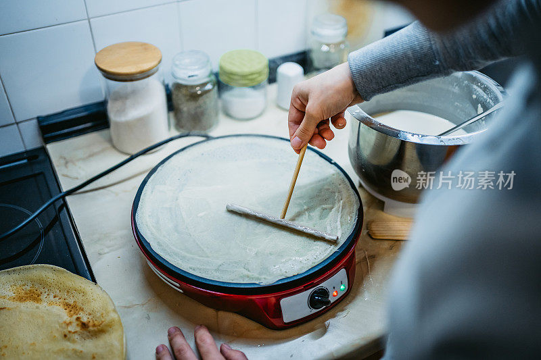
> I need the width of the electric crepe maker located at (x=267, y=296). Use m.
0.260
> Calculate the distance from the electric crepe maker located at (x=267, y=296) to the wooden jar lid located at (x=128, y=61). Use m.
0.424
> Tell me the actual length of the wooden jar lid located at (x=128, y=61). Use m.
0.098
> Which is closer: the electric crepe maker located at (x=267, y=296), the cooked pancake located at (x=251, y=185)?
electric crepe maker
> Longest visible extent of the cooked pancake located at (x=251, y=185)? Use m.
0.301
